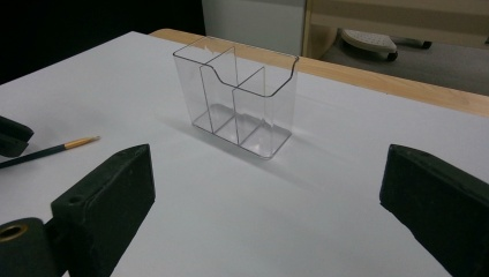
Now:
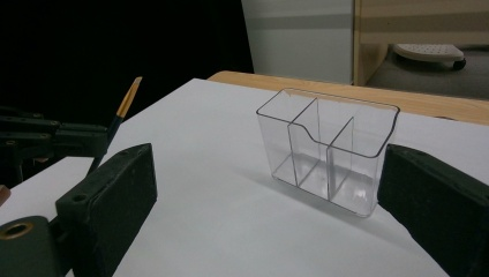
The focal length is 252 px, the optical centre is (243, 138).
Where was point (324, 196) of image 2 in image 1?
[235, 142]
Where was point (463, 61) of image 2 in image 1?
[395, 54]
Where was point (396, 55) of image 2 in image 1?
[342, 42]
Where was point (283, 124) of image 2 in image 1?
[196, 65]
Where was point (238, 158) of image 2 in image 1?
[162, 108]
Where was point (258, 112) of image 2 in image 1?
[175, 54]
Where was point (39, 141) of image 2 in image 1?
out of view
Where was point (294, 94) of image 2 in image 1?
[215, 42]
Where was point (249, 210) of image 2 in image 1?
[164, 152]
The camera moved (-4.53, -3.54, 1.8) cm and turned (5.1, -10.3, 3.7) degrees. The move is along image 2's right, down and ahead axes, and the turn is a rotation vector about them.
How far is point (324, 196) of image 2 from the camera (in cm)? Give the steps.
Same point in image 1: (235, 142)
Lens distortion: small
Corrected for the turn = (235, 142) rotated by (-5.1, 10.3, -3.7) degrees = (282, 164)
Parallax in x = 282 - 324 = -42 px
Pixels from centre = 282 - 243 = 39 px
Depth = (focal length × move right - pixels from centre × move ahead) / parallax = (252 × (-4.53) - 39 × 1.8) / (-42) = (-1141.56 - 70.2) / (-42) = -1211.76 / (-42) = 28.9 cm
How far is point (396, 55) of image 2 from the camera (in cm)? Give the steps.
Same point in image 1: (342, 42)
Lens distortion: small
Corrected for the turn = (342, 42) rotated by (-5.1, 10.3, -3.7) degrees = (388, 52)
Parallax in x = 388 - 396 = -8 px, too small to triangulate
Estimated depth ≈ 182.1 cm
